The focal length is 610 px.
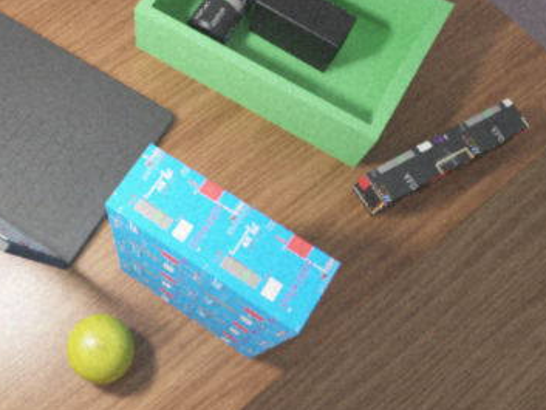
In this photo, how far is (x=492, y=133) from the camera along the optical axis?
0.72 metres

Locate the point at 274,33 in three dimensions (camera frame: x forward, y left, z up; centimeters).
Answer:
(73.9, -0.1, 20.7)

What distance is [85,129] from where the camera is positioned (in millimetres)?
672

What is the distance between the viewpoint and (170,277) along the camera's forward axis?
518mm

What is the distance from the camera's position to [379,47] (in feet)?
2.58

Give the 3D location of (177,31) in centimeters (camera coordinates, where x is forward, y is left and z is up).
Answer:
(66.1, 10.5, 19.2)

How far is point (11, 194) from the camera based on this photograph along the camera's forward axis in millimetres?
631

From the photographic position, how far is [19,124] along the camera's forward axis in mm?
658

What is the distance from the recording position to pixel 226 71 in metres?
0.68

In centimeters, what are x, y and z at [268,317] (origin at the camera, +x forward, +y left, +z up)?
(43.8, 0.4, -7.9)

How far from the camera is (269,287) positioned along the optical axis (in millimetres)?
432

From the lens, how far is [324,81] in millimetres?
757
